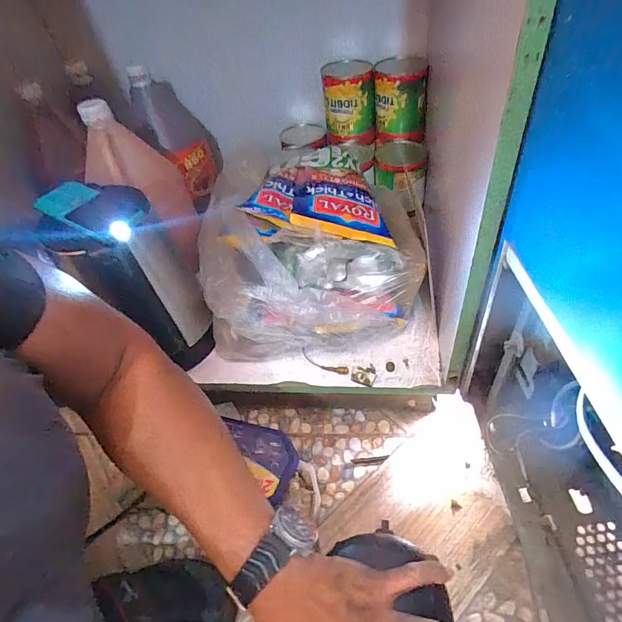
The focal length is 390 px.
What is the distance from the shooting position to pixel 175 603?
476 millimetres

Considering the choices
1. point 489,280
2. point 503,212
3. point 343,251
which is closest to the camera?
point 503,212

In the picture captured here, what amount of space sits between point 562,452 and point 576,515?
6.8cm

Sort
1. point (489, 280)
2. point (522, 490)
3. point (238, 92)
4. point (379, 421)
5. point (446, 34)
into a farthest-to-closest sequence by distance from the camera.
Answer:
point (238, 92)
point (446, 34)
point (379, 421)
point (522, 490)
point (489, 280)

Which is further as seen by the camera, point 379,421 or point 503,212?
point 379,421

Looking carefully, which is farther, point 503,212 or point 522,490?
point 522,490

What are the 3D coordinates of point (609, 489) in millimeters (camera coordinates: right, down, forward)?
(342, 204, 418)

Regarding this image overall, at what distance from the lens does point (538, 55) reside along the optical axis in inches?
9.35

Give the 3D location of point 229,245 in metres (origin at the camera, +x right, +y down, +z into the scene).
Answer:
(-0.111, -0.093, 0.571)

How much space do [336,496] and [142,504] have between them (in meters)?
0.28

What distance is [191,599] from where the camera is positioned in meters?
0.48

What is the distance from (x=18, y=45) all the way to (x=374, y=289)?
0.79 meters

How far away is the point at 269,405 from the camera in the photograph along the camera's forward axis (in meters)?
0.68

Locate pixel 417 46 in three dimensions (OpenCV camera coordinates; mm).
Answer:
(211, -518, 762)

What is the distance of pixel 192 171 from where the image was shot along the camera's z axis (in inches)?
33.19

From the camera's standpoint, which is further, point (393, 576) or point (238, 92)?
point (238, 92)

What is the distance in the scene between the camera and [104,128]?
0.61 m

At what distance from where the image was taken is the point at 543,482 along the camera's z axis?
1.428 ft

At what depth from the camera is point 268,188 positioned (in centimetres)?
59.4

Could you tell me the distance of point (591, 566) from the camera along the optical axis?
376 millimetres

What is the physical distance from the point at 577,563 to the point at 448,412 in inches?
10.27

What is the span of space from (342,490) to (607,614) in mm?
322

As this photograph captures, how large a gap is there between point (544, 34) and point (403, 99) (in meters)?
0.55
